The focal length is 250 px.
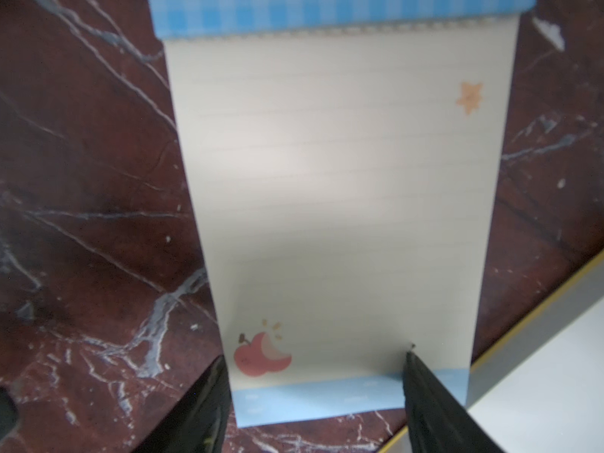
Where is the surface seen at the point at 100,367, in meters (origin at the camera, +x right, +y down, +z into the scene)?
(-0.086, 0.056, 0.114)

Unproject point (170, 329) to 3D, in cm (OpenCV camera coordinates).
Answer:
(-5.4, 4.0, 10.8)

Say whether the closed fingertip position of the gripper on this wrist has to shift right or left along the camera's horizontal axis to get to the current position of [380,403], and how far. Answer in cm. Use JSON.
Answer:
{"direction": "right", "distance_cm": 2.6}

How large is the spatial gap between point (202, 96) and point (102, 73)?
0.132ft

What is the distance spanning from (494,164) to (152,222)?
11.5cm

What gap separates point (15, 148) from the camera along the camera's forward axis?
3.53 inches

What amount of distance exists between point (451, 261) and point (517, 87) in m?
0.058

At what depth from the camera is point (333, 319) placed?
8.9cm

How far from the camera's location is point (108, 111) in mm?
85

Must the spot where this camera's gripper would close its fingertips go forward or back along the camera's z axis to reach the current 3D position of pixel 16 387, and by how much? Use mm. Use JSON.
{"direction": "forward", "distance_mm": 22}

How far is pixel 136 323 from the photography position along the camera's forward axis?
4.25 inches

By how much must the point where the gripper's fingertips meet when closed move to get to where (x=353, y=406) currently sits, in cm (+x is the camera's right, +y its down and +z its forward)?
(1.5, 1.8, 0.7)

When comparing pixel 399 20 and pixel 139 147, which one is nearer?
pixel 399 20

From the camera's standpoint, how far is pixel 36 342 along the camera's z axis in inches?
4.37

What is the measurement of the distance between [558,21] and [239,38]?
98 mm

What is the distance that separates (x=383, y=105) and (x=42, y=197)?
119 mm

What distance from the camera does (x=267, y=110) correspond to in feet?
0.233

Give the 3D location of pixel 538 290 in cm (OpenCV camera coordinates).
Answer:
(9.8, 2.4, 10.0)

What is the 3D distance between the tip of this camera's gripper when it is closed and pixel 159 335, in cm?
6.6

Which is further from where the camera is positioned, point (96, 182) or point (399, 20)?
point (96, 182)

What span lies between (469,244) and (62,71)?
0.457 feet

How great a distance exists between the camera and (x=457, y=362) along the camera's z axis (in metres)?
0.095

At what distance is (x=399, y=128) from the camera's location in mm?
72

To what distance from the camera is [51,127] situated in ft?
0.287

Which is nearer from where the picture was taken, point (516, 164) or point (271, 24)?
point (271, 24)
